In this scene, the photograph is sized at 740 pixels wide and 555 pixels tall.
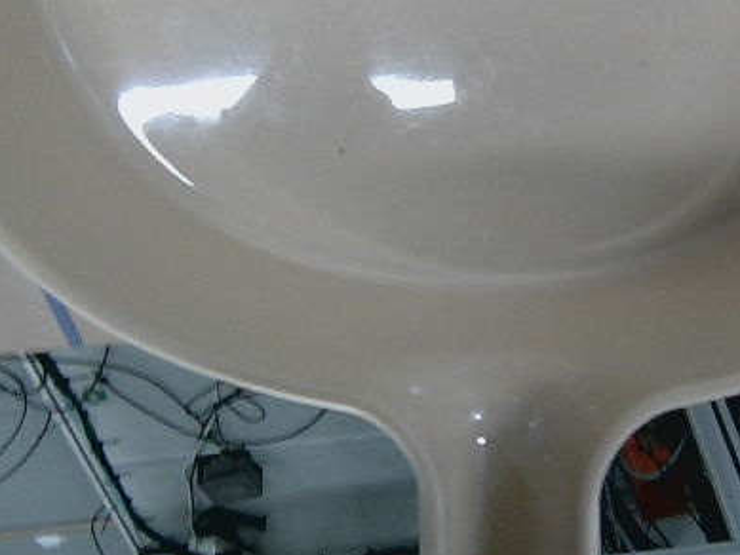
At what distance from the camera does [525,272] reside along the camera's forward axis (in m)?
0.199

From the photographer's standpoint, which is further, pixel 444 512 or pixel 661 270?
pixel 661 270

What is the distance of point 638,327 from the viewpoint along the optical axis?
6.54 inches

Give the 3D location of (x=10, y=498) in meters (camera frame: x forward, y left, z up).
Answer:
(2.093, 0.827, -0.513)

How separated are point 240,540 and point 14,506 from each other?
53.0 cm

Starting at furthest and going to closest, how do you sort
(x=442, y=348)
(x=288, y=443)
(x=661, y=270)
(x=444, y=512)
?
(x=288, y=443)
(x=661, y=270)
(x=442, y=348)
(x=444, y=512)

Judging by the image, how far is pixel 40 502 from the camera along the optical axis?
83.22 inches

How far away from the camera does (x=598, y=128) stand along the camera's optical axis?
19.7 cm

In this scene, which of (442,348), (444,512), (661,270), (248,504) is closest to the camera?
(444,512)

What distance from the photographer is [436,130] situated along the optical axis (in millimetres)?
202

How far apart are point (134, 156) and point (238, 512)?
2.021 metres

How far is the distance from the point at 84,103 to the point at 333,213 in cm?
5.7

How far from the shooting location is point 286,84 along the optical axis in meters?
0.202

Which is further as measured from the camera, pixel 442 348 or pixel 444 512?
pixel 442 348

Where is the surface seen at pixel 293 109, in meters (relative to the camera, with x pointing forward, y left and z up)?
(0.203, 0.017, 0.038)

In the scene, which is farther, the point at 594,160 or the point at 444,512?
the point at 594,160

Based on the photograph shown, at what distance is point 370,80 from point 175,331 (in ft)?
0.260

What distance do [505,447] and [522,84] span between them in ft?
0.294

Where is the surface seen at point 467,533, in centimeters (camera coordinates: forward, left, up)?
(13.9, -1.5, -4.1)

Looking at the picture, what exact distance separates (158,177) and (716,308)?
4.70 inches

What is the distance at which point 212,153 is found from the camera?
20.1cm

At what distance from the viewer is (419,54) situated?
199mm

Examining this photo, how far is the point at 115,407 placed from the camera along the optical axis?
1.809 meters
